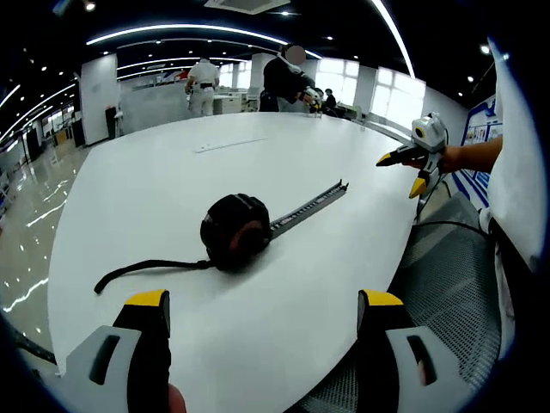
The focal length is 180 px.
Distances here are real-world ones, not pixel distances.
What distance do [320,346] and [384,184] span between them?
51.4 centimetres

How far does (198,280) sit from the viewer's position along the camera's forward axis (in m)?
0.201

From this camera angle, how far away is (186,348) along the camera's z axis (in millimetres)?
130

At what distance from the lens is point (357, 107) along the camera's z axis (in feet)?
12.869

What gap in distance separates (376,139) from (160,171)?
138.5 cm

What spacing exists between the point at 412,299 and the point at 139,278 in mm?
401

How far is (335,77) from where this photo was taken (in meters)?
4.522

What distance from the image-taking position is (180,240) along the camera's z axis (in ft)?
0.803

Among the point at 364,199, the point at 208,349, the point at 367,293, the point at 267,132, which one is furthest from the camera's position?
the point at 267,132

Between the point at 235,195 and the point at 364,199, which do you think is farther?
the point at 364,199

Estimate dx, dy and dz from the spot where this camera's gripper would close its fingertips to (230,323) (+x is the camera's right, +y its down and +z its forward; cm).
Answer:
(-4.7, 6.4, 4.9)

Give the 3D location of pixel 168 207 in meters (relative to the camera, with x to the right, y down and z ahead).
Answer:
(-0.191, -0.003, 0.298)

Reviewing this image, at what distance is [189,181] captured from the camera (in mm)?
376

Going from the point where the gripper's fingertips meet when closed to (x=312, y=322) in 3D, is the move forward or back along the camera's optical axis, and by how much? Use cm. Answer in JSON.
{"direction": "forward", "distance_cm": 5.9}

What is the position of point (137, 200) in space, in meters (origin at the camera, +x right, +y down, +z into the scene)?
(-0.275, -0.019, 0.302)

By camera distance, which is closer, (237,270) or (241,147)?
(237,270)

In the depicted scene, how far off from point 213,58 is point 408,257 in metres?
7.335

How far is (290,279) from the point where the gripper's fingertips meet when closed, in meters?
0.111

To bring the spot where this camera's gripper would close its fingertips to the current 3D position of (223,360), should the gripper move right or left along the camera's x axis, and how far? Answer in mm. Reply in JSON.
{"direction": "left", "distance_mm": 51}

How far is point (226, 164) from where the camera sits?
0.454 metres

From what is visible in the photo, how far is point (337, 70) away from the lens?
4367 millimetres

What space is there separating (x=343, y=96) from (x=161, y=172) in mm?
6106

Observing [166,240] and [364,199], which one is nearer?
[166,240]

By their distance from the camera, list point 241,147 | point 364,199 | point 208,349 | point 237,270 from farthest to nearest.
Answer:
point 241,147, point 364,199, point 237,270, point 208,349

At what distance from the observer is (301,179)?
43.5 centimetres

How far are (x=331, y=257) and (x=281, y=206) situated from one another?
136 mm

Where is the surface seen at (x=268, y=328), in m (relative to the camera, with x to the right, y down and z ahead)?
(-0.003, 0.128, 0.165)
